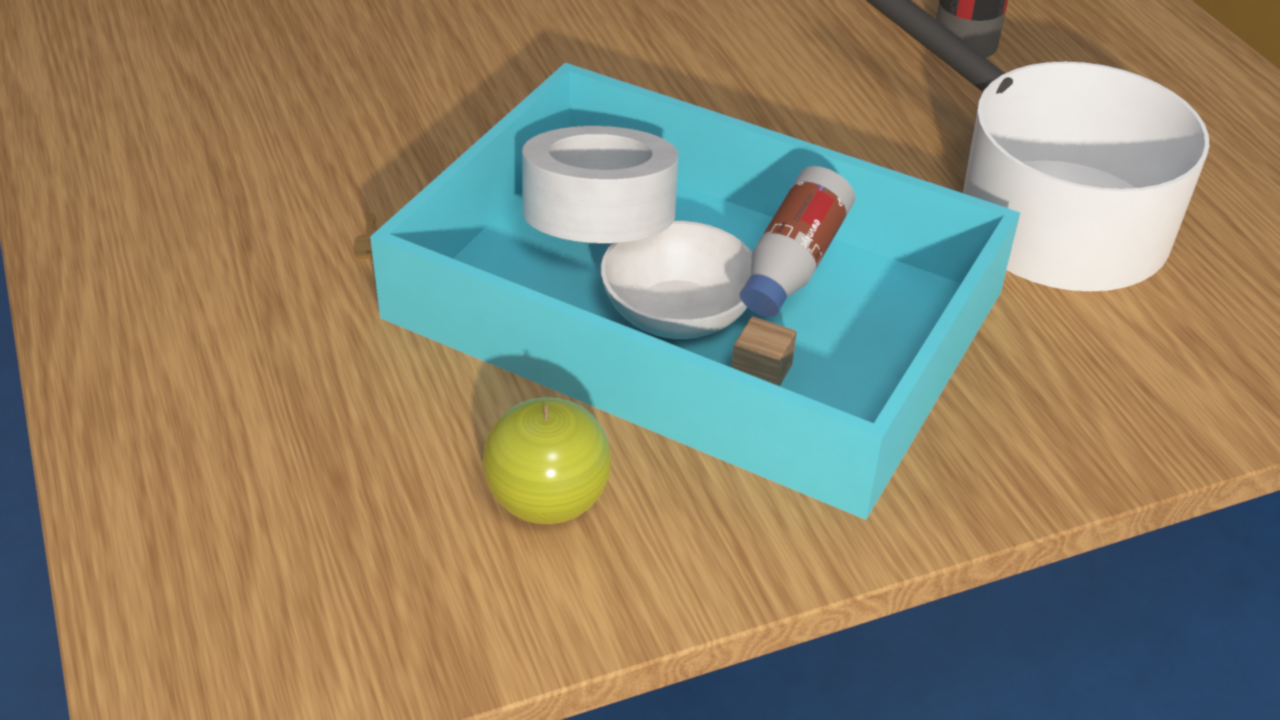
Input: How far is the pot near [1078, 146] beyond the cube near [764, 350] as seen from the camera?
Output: About 0.21 m.
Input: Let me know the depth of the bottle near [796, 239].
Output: The depth is 1.04 m.
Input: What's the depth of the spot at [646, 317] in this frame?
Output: Depth: 1.05 m.
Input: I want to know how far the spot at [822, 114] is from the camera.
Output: It's roughly 1.31 m from the lens.
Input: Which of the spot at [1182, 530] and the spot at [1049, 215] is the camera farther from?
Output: The spot at [1182, 530], I'd say.
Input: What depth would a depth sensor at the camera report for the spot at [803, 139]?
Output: The camera is 1.28 m from the spot at [803, 139].
